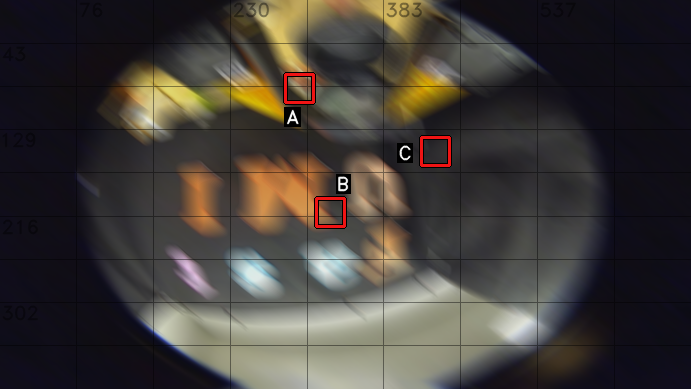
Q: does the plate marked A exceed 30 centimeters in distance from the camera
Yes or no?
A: yes
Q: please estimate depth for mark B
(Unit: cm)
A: 79.1 centimeters
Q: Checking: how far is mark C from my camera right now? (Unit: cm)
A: 89.7 centimeters
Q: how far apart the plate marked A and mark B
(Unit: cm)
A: 64.1 centimeters
